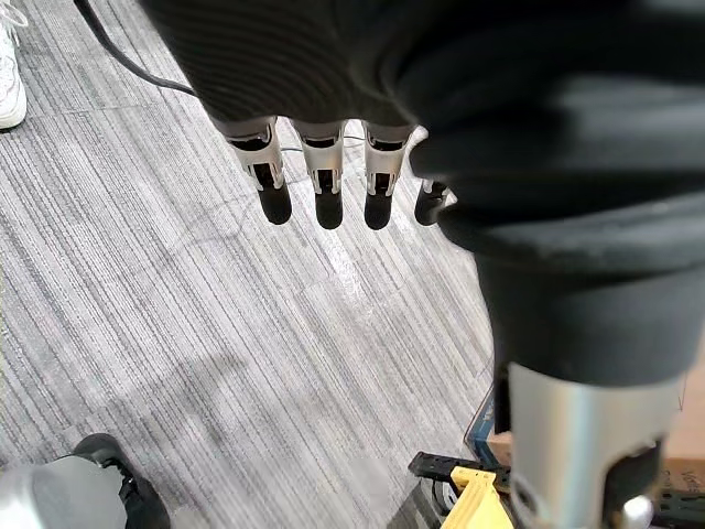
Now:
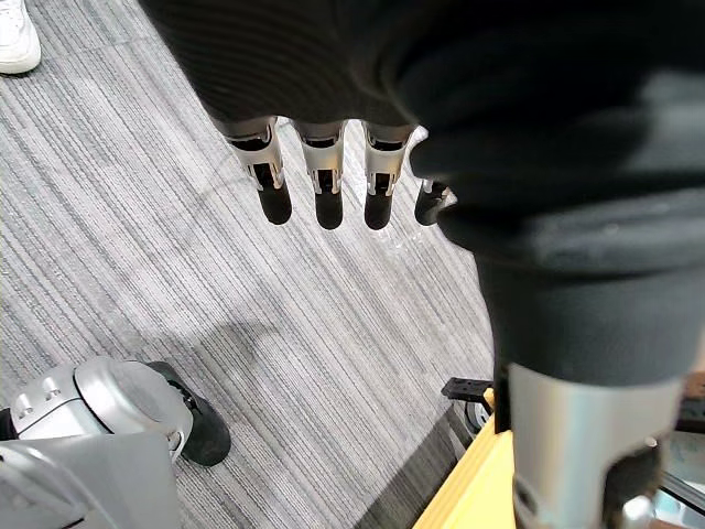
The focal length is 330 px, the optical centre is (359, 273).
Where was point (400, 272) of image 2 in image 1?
[370, 339]
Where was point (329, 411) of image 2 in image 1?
[287, 492]
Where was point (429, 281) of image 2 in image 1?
[398, 348]
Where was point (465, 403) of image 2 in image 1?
[433, 482]
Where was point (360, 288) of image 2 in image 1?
[329, 354]
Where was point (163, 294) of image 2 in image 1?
[117, 358]
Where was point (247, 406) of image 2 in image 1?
[195, 486]
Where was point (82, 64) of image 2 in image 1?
[67, 124]
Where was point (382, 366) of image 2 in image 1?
[347, 439]
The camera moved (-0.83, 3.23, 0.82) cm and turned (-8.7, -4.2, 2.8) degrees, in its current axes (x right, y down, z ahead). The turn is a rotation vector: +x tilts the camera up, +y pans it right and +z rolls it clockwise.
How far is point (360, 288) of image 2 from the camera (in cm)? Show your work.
Same point in image 1: (329, 354)
Lens distortion: small
With the camera's turn undone = (329, 354) rotated by (8.7, 4.2, -2.8) degrees = (356, 303)
Shift in y = 303 - 288 = 15 px
Pixels from centre = 303 - 273 = 30 px
Depth = (focal length * move down - pixels from centre * move ahead) / shift = (330 * 3.23 - 30 * 0.82) / 15 = (1065.9 - 24.6) / 15 = 1041.3 / 15 = 69.4 cm
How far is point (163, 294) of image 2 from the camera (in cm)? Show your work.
Same point in image 1: (117, 358)
Lens distortion: small
With the camera's turn undone = (117, 358) rotated by (8.7, 4.2, -2.8) degrees = (161, 314)
Shift in y = 314 - 294 = 20 px
Pixels from centre = 314 - 273 = 41 px
Depth = (focal length * move down - pixels from centre * move ahead) / shift = (330 * 3.23 - 41 * 0.82) / 20 = (1065.9 - 33.62) / 20 = 1032.28 / 20 = 51.6 cm
